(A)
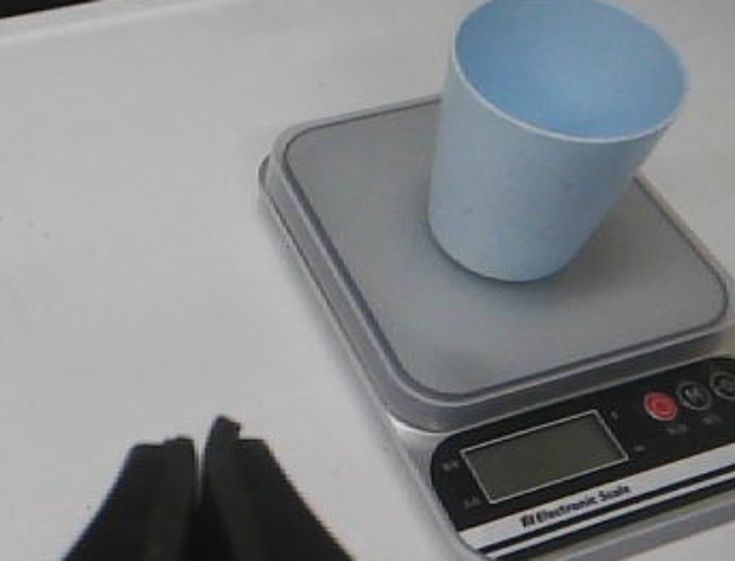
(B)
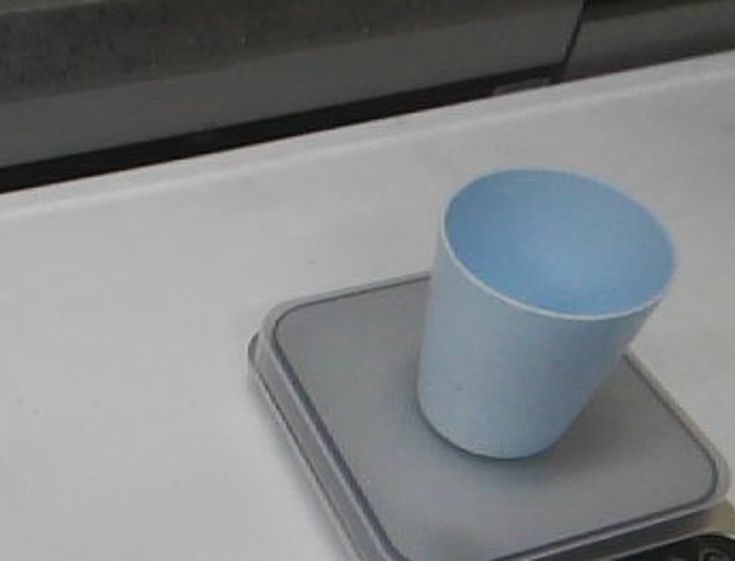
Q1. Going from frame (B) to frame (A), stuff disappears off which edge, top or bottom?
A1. top

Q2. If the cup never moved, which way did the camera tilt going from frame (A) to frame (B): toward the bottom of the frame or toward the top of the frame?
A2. toward the top of the frame

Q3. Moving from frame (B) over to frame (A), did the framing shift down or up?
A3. down

